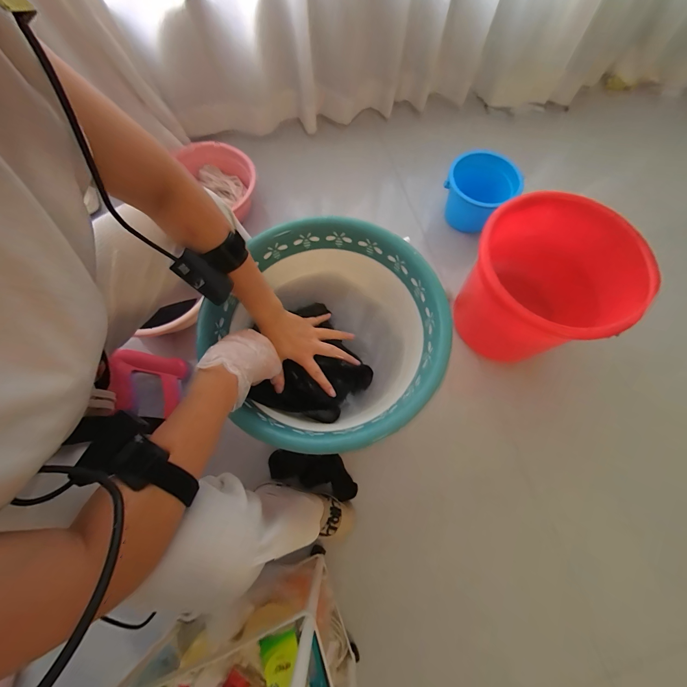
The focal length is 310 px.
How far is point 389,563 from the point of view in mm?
784

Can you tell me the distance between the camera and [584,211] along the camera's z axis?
660 mm

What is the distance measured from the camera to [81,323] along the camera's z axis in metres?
0.241

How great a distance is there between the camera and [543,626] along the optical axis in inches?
27.90

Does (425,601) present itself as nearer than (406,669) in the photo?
No

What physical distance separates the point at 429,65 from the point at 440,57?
0.125ft

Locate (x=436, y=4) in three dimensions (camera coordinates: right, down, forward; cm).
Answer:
(27.0, -98.5, 89.6)

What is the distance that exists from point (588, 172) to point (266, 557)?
5.388 feet

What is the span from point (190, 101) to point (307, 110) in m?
0.375

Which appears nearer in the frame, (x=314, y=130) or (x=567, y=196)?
(x=567, y=196)

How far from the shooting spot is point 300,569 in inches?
24.26

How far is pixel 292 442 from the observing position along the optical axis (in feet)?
1.339

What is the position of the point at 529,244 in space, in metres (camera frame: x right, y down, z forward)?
(0.447, -0.237, 0.740)

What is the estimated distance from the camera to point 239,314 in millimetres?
523

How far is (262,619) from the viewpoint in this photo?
55.3 centimetres

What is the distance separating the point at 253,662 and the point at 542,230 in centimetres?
95.3

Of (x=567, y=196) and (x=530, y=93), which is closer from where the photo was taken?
(x=567, y=196)

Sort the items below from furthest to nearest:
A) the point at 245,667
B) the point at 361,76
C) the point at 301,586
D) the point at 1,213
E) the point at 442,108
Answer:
the point at 442,108 > the point at 361,76 > the point at 301,586 > the point at 245,667 > the point at 1,213

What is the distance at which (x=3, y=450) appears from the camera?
7.36 inches

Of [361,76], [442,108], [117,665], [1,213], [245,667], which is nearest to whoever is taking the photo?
[1,213]

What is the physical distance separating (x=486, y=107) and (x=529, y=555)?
1.502 metres

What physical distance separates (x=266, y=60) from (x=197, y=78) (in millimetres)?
214

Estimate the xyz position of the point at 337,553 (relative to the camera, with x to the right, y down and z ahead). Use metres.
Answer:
(-0.014, 0.527, 0.776)
